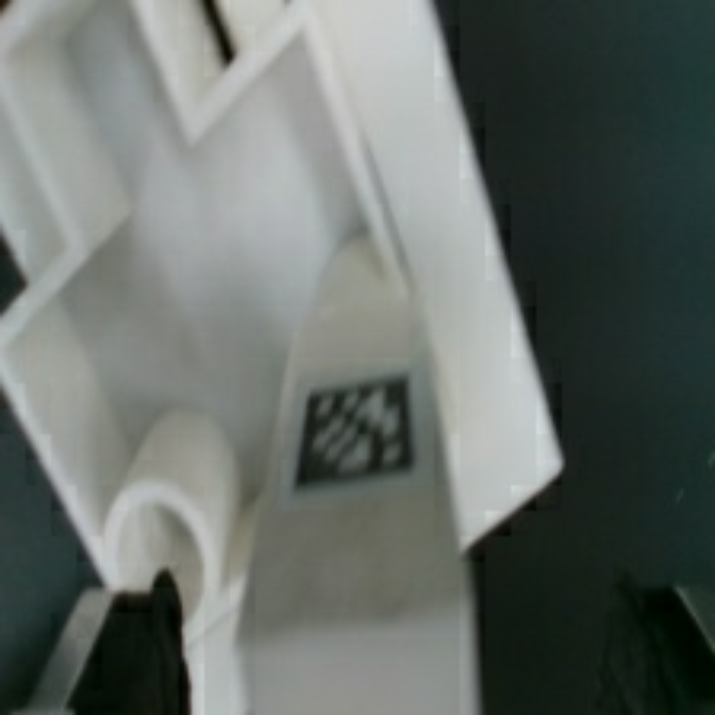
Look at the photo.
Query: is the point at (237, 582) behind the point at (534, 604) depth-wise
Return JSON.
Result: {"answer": false}
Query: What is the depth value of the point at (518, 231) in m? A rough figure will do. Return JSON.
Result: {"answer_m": 0.15}
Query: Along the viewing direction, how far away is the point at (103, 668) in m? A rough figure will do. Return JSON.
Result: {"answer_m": 0.07}
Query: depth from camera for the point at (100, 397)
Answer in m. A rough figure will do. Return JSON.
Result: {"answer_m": 0.16}
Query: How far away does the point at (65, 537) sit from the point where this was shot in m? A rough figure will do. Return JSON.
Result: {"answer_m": 0.18}
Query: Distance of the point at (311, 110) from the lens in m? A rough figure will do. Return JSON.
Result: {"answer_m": 0.14}
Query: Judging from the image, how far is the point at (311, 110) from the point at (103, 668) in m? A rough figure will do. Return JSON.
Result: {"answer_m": 0.10}
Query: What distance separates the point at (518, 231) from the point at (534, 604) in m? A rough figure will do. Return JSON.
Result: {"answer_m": 0.08}
